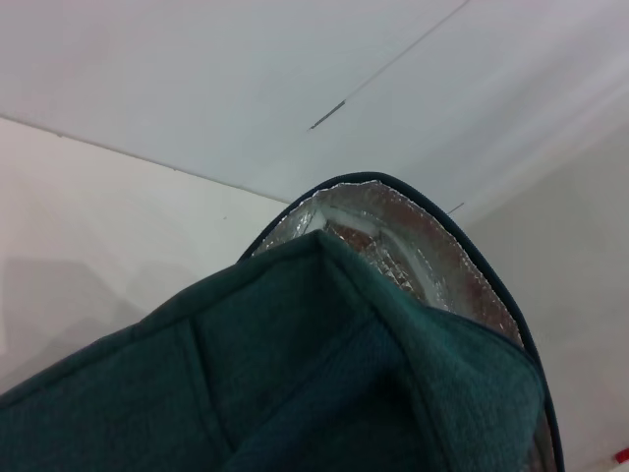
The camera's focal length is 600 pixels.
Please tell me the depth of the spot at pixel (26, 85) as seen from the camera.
0.380 meters

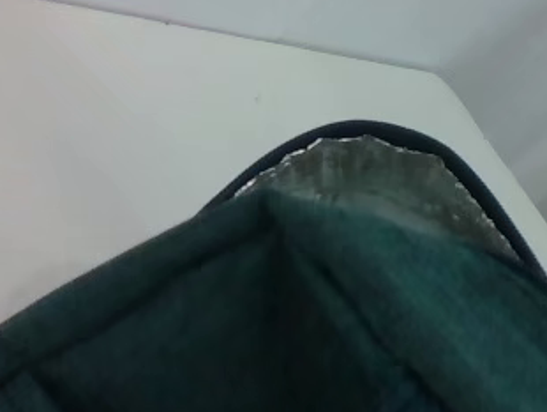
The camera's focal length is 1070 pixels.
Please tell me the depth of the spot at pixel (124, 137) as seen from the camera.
0.523 meters

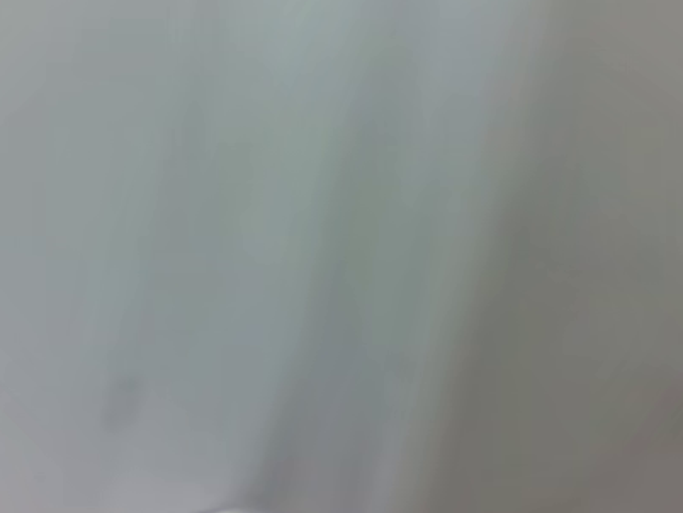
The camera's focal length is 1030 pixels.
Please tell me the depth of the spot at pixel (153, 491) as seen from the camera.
0.835 meters

